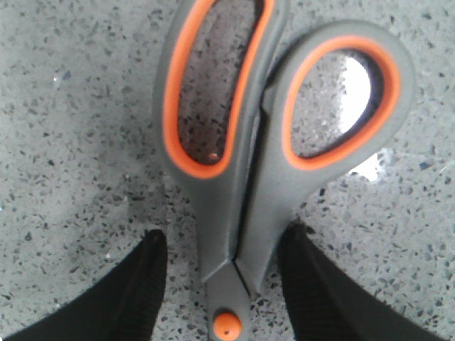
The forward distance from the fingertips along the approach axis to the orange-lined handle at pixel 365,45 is 1.6 cm.
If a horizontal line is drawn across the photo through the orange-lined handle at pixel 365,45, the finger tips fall below it.
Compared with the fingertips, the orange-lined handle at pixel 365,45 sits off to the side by 4.3 cm right.
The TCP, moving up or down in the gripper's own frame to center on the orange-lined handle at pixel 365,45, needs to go 6.6 cm up.
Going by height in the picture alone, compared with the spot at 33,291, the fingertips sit higher.
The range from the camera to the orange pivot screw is 12.6 cm.
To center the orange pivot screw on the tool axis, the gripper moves 0.0 cm left and 2.9 cm down.
